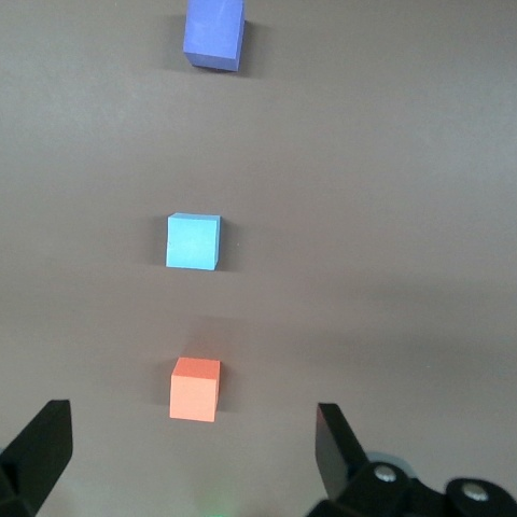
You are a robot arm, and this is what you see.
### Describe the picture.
Three coloured blocks, dark blue, light blue and orange, sit in a rough line on a plain grey surface, with black gripper fingers at the bottom edge.

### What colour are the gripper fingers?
Black.

### Before I do anything, I need to know how wide the orange block at (195, 388) is. (in mm) A rough figure will do.
64

### What does the blue block at (193, 240) measure across (mm)? A rough figure will do.
61

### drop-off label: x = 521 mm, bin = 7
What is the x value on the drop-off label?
The x value is 521 mm.

### what depth is the item at (213, 32) at
(in mm) A rough figure will do.
447

